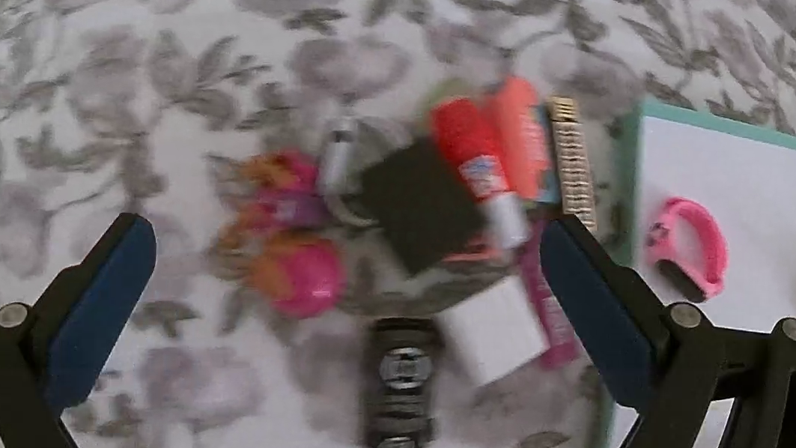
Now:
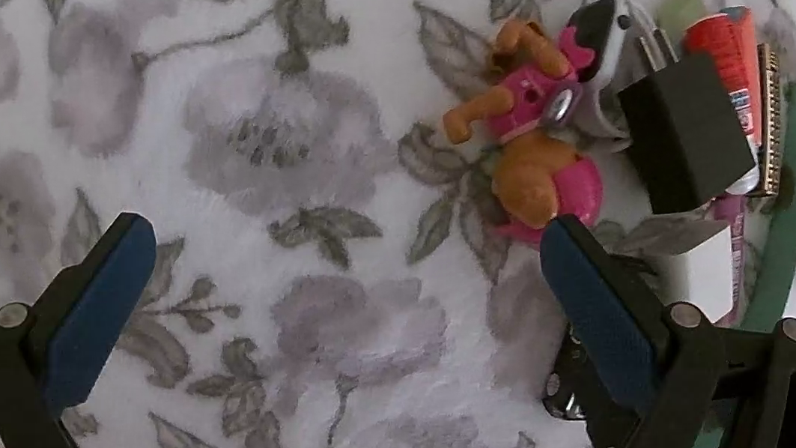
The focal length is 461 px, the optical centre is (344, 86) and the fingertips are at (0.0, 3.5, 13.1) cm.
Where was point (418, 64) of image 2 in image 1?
[211, 197]
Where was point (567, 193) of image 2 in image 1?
[299, 276]
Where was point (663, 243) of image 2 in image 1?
[451, 302]
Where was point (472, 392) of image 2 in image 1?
[295, 434]
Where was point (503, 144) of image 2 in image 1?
[266, 245]
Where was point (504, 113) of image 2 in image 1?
[262, 222]
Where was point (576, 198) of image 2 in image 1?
[306, 277]
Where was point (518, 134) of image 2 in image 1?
[269, 236]
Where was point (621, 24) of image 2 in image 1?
[341, 138]
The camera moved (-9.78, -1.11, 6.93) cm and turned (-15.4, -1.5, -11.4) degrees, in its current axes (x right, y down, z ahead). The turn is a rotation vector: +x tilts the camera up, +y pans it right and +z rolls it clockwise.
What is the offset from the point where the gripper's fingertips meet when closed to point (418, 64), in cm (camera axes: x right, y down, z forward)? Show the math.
Match in image 1: (211, 197)
Lens distortion: small
Corrected for the turn = (211, 197) rotated by (15.4, 1.5, 11.4) degrees = (220, 45)
Disparity in x = 220 − 418 = -198 px
Pixels from centre = 220 − 344 = -124 px
Depth = (focal length × move right − pixels from centre × move ahead) ÷ disparity = (461 × (-9.78) − (-124) × 6.93) ÷ (-198) = (-4508.58 − (-859.32)) ÷ (-198) = -3649.26 ÷ (-198) = 18.4 cm
Right of the camera = (x − centre x) × depth ÷ focal length = (418 − 344) × 18.4 ÷ 461 = 3.0 cm
Down from the camera = (y − centre y) × depth ÷ focal length = (64 − 86) × 18.4 ÷ 461 = -0.9 cm
From the fingertips = (right, down, depth) − fingertips = (3.0, -0.9, 18.4) − (0.0, 3.5, 13.1) = (3.0, -4.4, 5.3) cm
Would the fingertips close on that exact spot? no
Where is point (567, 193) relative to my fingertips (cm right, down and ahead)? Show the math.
Match in image 1: (299, 276)
Lens distortion: too large to triangulate
Depth by eye ≈ 13.2 cm
Right of the camera ≈ 7.1 cm
Down from the camera ≈ 3.4 cm
From the fingertips = (right, down, depth) − fingertips = (7.1, 3.4, 13.2) − (0.0, 3.5, 13.1) = (7.1, -0.1, 0.1) cm
Would the fingertips close on that exact spot? no
